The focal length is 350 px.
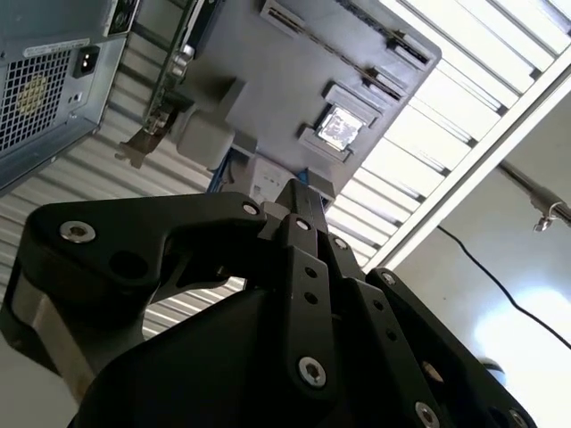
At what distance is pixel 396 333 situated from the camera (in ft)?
0.27

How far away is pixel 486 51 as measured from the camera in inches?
12.58

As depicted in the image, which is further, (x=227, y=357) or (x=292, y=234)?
(x=292, y=234)

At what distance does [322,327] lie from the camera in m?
0.07

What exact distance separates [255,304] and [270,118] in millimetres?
288

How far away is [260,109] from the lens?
342 millimetres

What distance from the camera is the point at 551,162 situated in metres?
1.21

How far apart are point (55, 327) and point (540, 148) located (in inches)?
57.36

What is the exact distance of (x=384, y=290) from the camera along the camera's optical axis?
11.1cm

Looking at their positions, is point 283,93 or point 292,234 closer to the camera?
point 292,234

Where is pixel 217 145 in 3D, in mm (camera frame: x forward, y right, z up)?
(219, -42, 42)

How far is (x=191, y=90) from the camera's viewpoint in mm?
335

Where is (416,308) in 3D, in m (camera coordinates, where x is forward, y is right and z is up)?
(0.105, 0.039, -0.029)

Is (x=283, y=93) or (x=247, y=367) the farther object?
(x=283, y=93)

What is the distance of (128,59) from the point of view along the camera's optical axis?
0.33 metres

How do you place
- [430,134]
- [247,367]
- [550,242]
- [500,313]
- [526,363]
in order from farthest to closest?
[526,363]
[500,313]
[550,242]
[430,134]
[247,367]

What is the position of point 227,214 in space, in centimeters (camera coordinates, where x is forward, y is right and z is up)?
(10.2, -1.6, 0.0)

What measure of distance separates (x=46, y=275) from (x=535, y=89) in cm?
41.5

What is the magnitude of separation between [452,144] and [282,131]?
0.586 ft

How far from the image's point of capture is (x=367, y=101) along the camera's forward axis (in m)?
0.33

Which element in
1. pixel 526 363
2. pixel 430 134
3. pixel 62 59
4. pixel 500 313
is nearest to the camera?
pixel 62 59

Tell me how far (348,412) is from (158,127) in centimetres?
27.2

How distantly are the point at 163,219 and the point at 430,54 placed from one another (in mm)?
289
